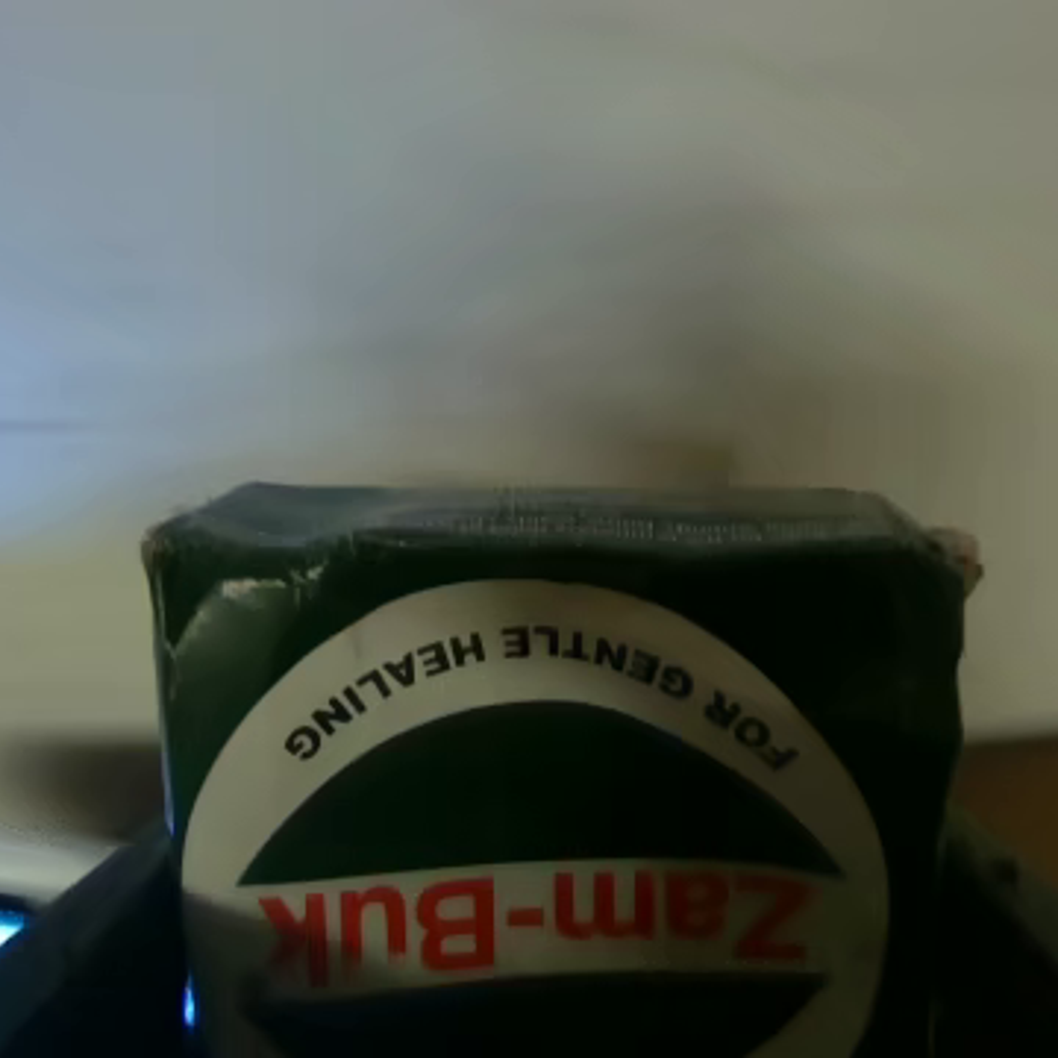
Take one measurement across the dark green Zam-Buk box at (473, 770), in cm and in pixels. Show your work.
True size ≈ 6.1 cm
Edge pixels: (167, 769), (946, 774)
Size in the image = sqrt((946 - 167)^2 + (774 - 769)^2) = 779 px
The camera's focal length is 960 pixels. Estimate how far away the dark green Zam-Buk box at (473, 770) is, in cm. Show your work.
Depth = focal length * true size / size in the image = 960 * 6.1 / 779 = 7.5 cm
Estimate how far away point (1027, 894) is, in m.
0.07
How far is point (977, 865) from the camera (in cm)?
7.6
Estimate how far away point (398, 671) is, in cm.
7.2
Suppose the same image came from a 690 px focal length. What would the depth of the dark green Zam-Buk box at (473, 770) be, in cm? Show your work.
Depth = focal length * true size / size in the image = 690 * 6.1 / 779 = 5.4 cm
